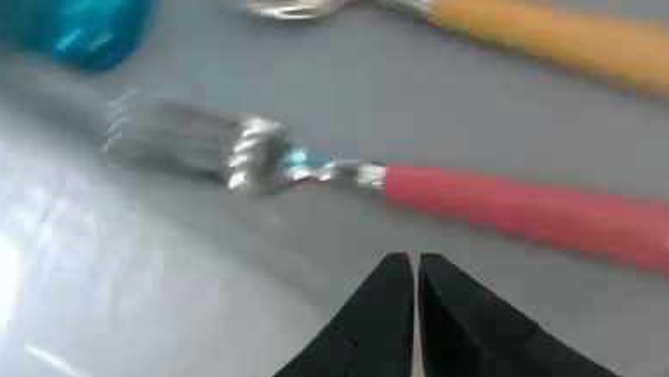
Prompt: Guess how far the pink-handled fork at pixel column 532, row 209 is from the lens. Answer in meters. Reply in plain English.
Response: The camera sees the pink-handled fork at pixel column 532, row 209 at a depth of 0.175 m.

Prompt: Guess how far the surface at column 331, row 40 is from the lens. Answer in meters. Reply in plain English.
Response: The camera sees the surface at column 331, row 40 at a depth of 0.218 m.

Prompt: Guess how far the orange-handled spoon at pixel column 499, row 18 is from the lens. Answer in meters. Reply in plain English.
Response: The camera sees the orange-handled spoon at pixel column 499, row 18 at a depth of 0.187 m.

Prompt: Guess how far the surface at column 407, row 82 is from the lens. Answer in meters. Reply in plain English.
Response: The camera sees the surface at column 407, row 82 at a depth of 0.204 m.

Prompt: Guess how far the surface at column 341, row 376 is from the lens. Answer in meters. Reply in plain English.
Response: The camera sees the surface at column 341, row 376 at a depth of 0.062 m.

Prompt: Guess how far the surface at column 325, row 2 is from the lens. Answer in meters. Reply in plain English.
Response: The camera sees the surface at column 325, row 2 at a depth of 0.219 m.

